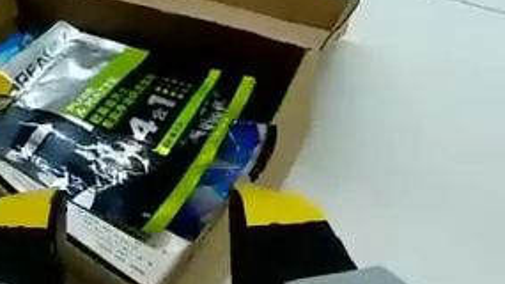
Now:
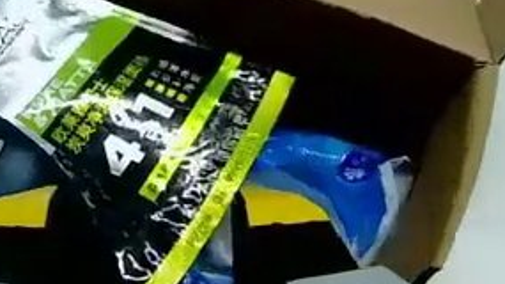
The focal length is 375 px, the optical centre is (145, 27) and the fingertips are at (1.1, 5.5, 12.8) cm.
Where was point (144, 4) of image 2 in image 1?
[138, 41]
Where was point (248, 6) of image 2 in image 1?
[206, 38]
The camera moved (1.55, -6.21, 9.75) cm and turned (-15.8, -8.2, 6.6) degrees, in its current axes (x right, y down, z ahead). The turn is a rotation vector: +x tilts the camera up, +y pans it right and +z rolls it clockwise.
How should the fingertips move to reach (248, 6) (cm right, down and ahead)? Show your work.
Same point in image 1: (206, 38)
Lens distortion: small
With the camera's turn undone = (206, 38) rotated by (15.8, 8.2, -6.6) degrees = (261, -80)
Shift in y = -80 − 6 = -86 px
Pixels from centre = -80 − 27 = -107 px
Depth = (focal length × move down − pixels from centre × move ahead) ÷ shift = (375 × (-6.21) − (-107) × 9.75) ÷ (-86) = (-2328.75 − (-1043.25)) ÷ (-86) = -1285.5 ÷ (-86) = 14.9 cm
Right of the camera ≈ 4.3 cm
Down from the camera ≈ -0.9 cm
From the fingertips = (right, down, depth) − fingertips = (4.3, -0.9, 14.9) − (1.1, 5.5, 12.8) = (3.2, -6.4, 2.1) cm
Between the fingers? no
